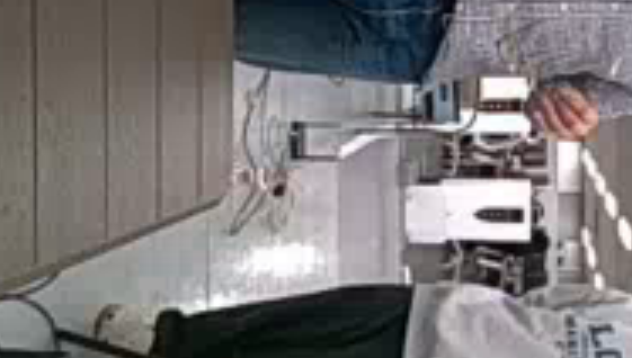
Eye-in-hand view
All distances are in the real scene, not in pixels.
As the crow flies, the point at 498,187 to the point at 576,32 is 4.29 metres.
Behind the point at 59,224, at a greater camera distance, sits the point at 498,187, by 4.76 metres.
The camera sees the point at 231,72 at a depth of 0.83 metres.
